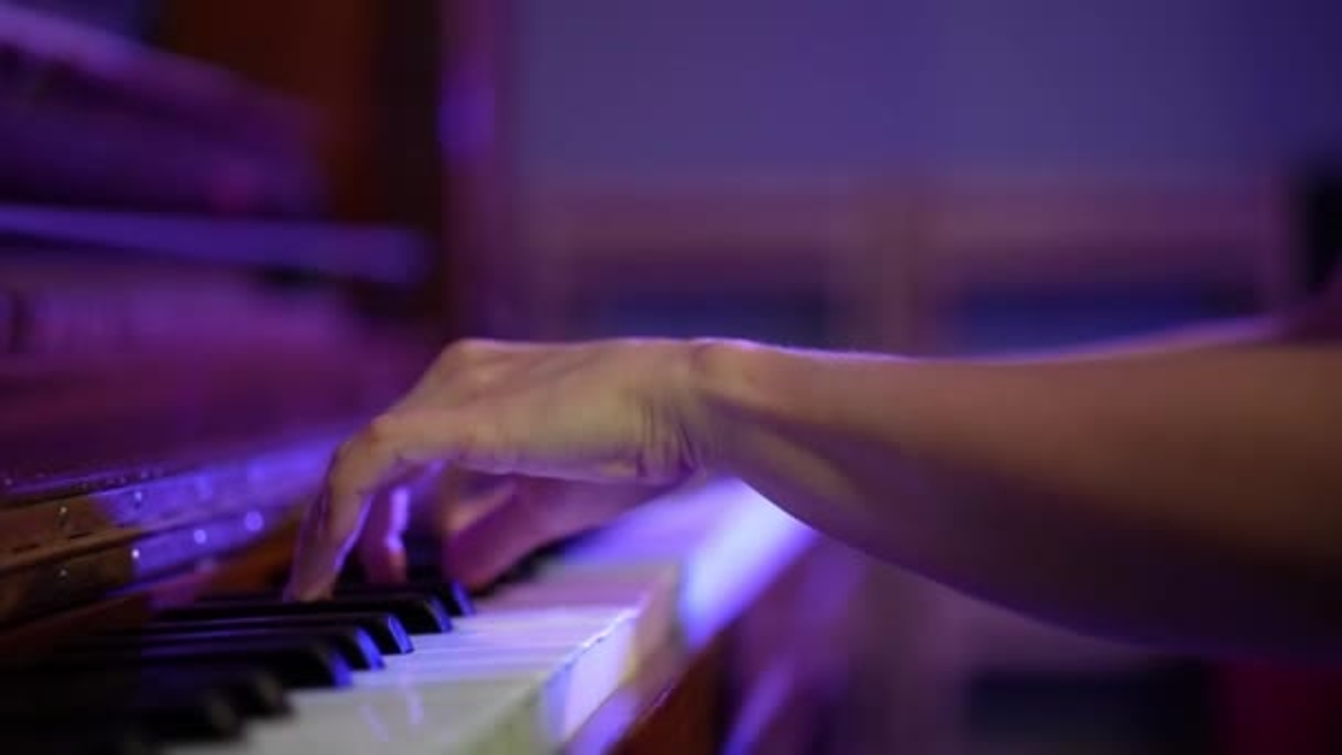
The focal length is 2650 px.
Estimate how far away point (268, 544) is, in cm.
102.5
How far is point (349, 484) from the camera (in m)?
0.888
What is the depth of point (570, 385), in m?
0.898
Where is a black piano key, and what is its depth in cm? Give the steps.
Pixel: (228, 652)
Edges: (43, 658), (347, 665)
Size in the image = sqrt((347 - 43)**2 + (665 - 658)**2) = 304 px
True size ~ 8.8 cm
Distance = focal length * true size / size in the image = 2650 * 8.8 / 304 = 76.7 cm
